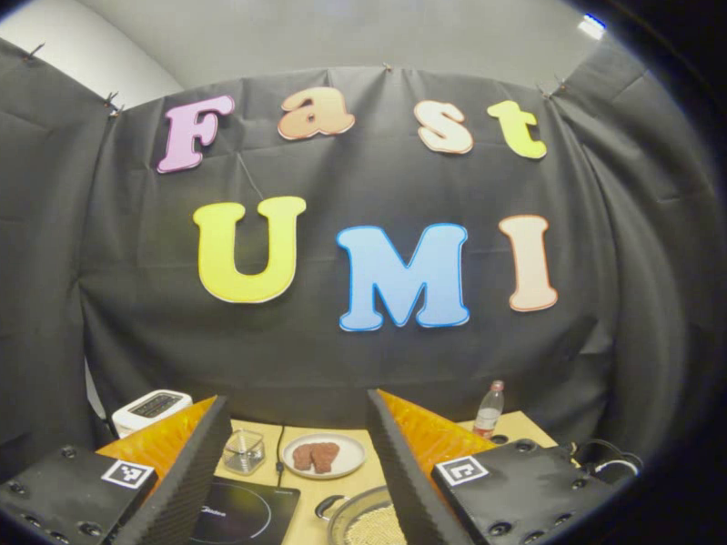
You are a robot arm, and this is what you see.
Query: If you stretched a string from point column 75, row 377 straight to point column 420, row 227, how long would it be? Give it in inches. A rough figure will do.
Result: They're about 51 in apart.
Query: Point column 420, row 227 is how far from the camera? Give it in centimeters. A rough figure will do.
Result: 81 cm, roughly.
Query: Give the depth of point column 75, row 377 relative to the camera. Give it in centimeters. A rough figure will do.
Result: 57 cm, roughly.
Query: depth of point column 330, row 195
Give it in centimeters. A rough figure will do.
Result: I'd estimate 81 cm.
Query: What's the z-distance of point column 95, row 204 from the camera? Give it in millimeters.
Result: Depth: 731 mm.
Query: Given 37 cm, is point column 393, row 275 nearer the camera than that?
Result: no
